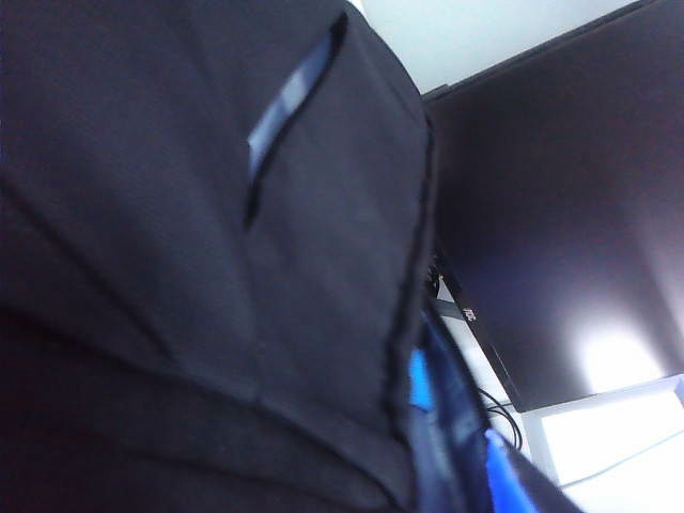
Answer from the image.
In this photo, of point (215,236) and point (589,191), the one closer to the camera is point (215,236).
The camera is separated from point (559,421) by 882 mm.
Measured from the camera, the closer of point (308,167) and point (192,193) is point (192,193).
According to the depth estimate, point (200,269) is 128 mm from the camera.
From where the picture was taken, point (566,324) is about 575 mm away.
